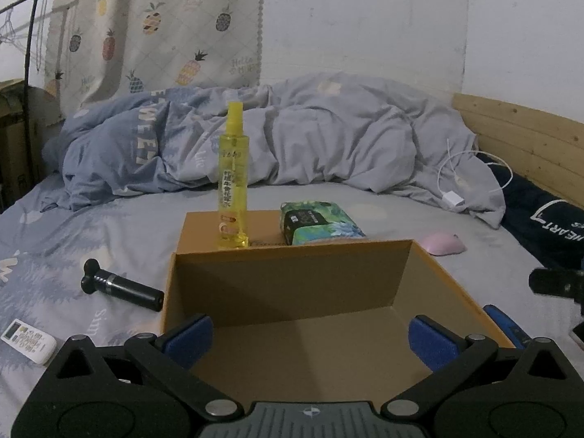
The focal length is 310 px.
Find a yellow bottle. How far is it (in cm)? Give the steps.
Pixel: (233, 182)
Edges: (218, 175), (247, 174)
Apparent span = √((247 - 218)² + (175 - 174)²) = 29 px
True span ≈ 3.7 cm
Distance = focal length × true span / apparent span = 310 × 3.7 / 29 = 39.6 cm
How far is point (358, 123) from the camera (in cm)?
94.1
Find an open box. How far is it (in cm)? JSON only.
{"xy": [305, 289], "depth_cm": 36.6}
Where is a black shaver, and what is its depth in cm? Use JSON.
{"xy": [122, 287], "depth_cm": 37.3}
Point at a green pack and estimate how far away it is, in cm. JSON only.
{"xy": [318, 224], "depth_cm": 42.1}
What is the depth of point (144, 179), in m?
0.73
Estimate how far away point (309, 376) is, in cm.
31.8
